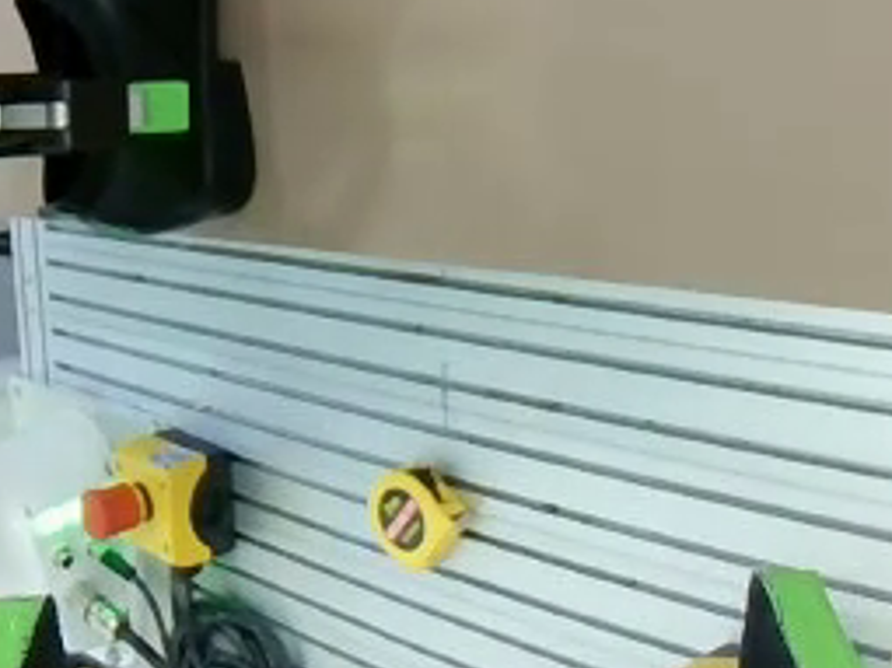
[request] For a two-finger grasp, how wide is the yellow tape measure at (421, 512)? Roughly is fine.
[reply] 6 cm
